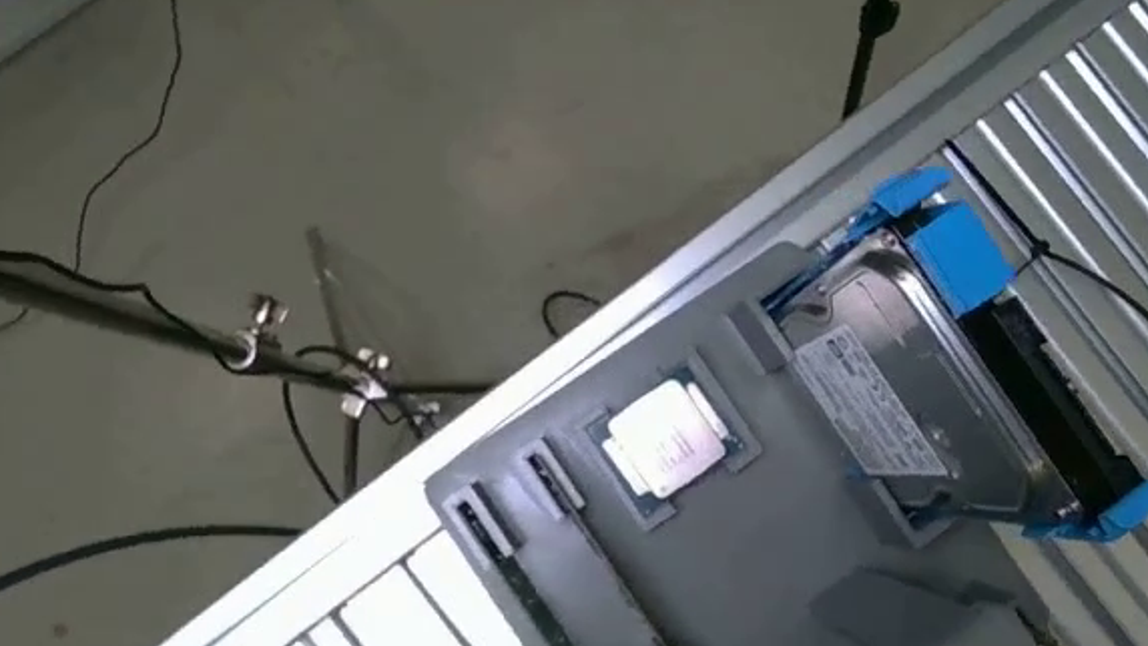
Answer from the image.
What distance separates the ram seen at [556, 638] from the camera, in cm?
34.3 cm.

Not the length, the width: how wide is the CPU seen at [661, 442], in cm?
5.1 cm.

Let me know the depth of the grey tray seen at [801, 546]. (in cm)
35.9 cm.

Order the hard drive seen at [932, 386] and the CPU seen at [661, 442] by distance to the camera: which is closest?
The hard drive.

